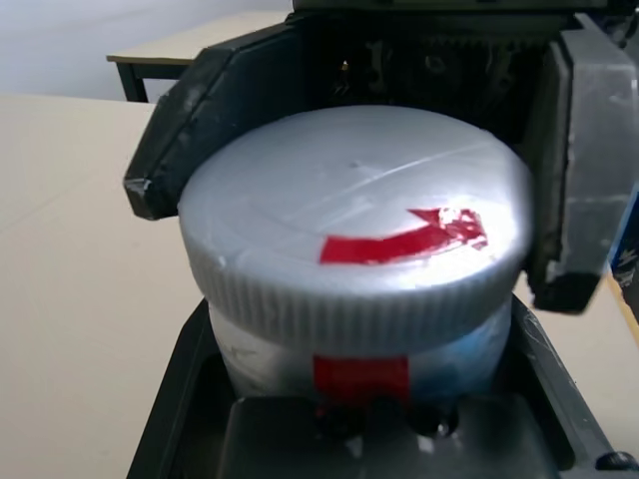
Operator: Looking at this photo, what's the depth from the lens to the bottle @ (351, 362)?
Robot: 59 mm.
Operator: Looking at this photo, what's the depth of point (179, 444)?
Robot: 65 mm.
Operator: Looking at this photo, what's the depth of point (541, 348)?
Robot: 76 mm.
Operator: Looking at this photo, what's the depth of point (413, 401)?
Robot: 64 mm.
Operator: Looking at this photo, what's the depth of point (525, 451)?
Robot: 55 mm.
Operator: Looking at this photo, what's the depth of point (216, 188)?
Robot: 72 mm.
